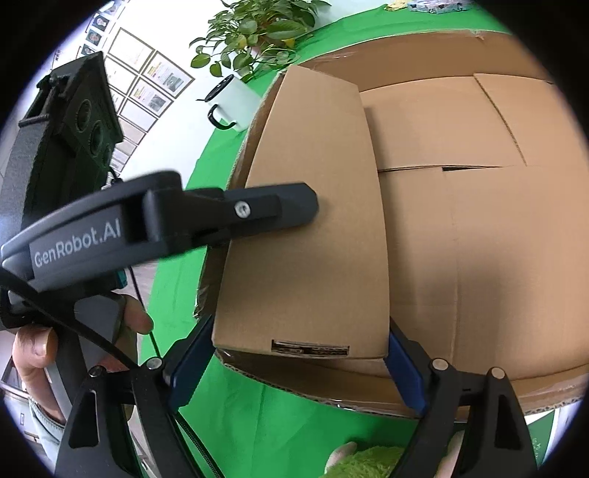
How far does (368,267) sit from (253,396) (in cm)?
18.3

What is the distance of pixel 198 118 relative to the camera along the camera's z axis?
133.5 centimetres

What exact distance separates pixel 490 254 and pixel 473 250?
0.014 metres

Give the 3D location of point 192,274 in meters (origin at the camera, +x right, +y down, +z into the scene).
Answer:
(-0.170, 0.033, 0.347)

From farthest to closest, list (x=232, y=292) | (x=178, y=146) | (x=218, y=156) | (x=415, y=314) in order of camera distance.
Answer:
(x=178, y=146) > (x=218, y=156) > (x=415, y=314) > (x=232, y=292)

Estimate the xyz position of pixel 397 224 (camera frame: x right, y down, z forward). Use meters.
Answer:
(0.084, -0.026, 0.178)

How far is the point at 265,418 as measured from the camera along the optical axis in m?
0.185

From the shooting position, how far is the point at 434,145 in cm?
17.1

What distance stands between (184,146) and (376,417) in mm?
2103

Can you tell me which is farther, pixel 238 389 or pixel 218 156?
pixel 218 156

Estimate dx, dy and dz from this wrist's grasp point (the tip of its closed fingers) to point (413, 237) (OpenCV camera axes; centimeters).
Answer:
(9.3, -5.0, 3.8)

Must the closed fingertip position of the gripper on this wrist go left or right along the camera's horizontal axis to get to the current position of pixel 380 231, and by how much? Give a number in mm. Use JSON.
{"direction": "right", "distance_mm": 50}

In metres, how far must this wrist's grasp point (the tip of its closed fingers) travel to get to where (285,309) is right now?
0.025

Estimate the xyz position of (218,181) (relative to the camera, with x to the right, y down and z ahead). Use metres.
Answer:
(-0.153, -0.144, 0.416)

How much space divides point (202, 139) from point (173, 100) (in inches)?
16.96

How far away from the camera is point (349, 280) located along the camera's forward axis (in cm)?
11.8

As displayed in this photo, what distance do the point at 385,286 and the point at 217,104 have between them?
50.8cm

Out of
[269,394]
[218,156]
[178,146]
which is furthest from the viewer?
[178,146]

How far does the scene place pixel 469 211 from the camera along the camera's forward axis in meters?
0.139

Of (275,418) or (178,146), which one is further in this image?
(178,146)

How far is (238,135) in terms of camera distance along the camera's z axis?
0.457 metres

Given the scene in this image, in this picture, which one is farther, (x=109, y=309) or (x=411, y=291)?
(x=411, y=291)

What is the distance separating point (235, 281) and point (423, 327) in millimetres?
134

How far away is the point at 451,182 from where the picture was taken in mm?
154

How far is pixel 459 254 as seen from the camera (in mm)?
139

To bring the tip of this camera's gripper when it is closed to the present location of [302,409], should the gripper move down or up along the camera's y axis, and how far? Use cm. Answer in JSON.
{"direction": "down", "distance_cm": 10.3}

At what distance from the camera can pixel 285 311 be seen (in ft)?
0.353
